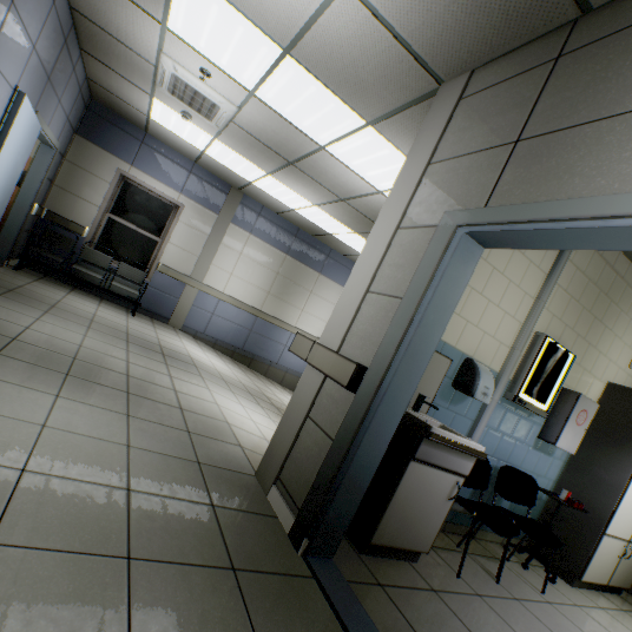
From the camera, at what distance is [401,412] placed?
2214 mm

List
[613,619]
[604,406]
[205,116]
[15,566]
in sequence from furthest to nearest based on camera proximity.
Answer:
1. [205,116]
2. [604,406]
3. [613,619]
4. [15,566]

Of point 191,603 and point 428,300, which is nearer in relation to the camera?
point 191,603

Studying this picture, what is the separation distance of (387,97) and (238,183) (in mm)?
4977

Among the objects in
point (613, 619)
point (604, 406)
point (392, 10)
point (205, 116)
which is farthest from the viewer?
point (205, 116)

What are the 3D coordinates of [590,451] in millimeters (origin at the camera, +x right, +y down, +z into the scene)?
(2972, 1486, 4201)

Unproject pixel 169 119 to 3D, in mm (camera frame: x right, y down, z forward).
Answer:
(-2377, -3133, 6136)

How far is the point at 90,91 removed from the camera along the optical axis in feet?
21.5

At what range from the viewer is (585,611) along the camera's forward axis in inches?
132

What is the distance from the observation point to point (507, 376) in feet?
11.7

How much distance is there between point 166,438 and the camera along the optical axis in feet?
9.02

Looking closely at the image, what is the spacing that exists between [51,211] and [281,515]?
7145 millimetres

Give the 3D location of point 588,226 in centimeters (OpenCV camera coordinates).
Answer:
(110, -35, 162)

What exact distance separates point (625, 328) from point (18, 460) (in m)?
5.59

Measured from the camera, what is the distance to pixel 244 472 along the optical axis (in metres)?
2.81

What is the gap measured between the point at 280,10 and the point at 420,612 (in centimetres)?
421

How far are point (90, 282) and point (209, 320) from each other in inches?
98.7

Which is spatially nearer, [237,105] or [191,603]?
[191,603]

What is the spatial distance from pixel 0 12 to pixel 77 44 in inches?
93.2

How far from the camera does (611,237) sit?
1617mm

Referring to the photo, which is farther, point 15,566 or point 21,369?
point 21,369

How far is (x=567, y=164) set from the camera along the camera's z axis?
183 centimetres

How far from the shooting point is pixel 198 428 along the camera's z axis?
3.22 m
